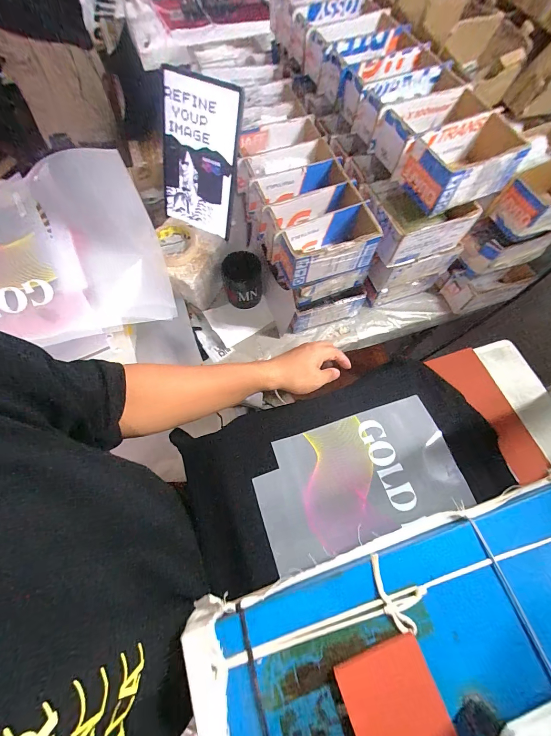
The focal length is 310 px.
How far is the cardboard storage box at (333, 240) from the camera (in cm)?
52.4
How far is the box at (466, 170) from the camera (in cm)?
49.7
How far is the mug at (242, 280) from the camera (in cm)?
68.0
